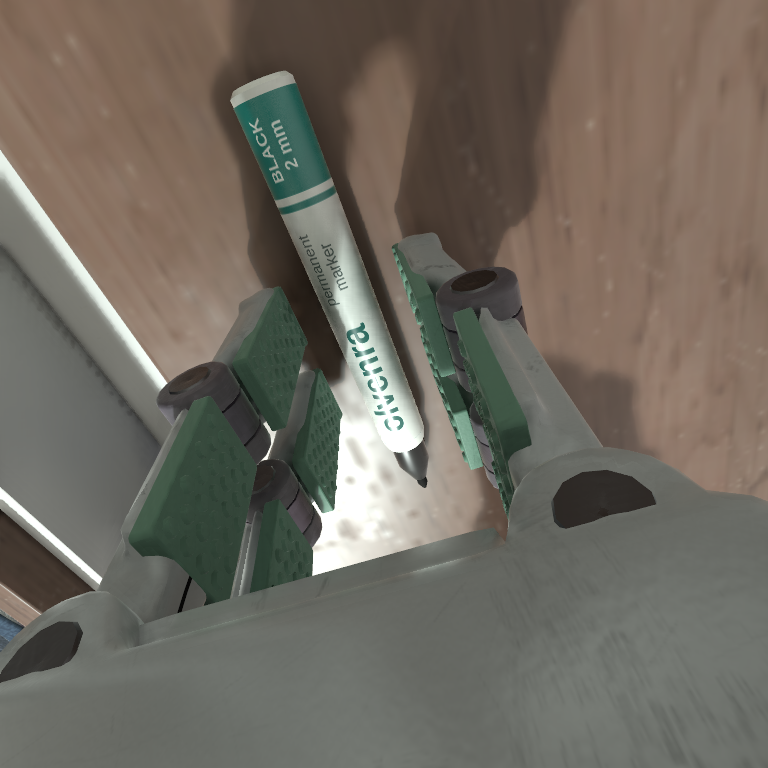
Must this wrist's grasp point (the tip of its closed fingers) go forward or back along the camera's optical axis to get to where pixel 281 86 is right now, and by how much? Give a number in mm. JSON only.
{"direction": "back", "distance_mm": 25}

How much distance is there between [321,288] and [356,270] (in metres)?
0.011

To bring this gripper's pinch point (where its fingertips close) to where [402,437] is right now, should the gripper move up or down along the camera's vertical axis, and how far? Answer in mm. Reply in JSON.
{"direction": "down", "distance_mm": 25}

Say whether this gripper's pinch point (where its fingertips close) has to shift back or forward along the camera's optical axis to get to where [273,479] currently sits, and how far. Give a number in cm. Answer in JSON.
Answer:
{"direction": "back", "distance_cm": 2.3}

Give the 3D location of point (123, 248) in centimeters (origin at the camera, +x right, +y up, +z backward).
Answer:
(-7.8, 4.1, -13.4)

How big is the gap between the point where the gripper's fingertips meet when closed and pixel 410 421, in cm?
3.6

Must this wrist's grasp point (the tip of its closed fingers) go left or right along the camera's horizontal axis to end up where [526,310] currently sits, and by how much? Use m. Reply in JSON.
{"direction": "right", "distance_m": 0.054}

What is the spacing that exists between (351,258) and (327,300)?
0.046 feet

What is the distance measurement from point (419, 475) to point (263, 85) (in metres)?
0.132

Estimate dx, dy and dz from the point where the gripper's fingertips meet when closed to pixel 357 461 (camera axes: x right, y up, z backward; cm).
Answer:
(-0.6, -3.7, -5.4)

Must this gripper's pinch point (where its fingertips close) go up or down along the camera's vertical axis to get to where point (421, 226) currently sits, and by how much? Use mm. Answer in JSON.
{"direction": "up", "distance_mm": 42}

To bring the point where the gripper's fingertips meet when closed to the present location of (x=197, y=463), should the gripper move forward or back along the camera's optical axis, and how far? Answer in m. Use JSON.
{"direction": "back", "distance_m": 0.055}

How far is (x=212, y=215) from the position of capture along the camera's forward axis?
131mm

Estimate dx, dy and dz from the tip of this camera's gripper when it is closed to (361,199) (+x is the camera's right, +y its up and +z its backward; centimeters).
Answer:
(-0.1, 4.8, -0.2)

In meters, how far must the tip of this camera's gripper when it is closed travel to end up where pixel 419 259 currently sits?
0.035

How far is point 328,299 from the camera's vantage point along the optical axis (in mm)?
130

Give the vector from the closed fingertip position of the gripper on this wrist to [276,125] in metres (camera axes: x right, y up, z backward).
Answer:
(-0.020, 0.056, 0.023)

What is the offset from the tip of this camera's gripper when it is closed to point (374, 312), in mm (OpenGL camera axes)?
(2, 16, -7)

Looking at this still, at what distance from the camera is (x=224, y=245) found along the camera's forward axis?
135mm

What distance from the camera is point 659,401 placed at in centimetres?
17.6
